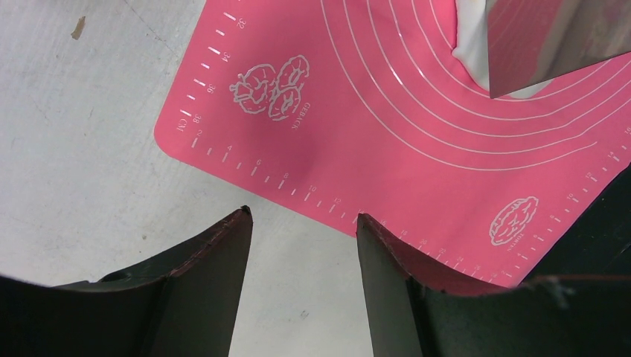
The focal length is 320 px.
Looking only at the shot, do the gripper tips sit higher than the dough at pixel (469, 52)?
No.

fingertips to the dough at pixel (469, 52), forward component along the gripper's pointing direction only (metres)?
Approx. 0.097 m.

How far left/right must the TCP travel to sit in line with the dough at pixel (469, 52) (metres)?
From here, 0.095 m right.

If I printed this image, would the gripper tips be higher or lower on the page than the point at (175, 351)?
In the image, the gripper tips appear higher than the point at (175, 351).

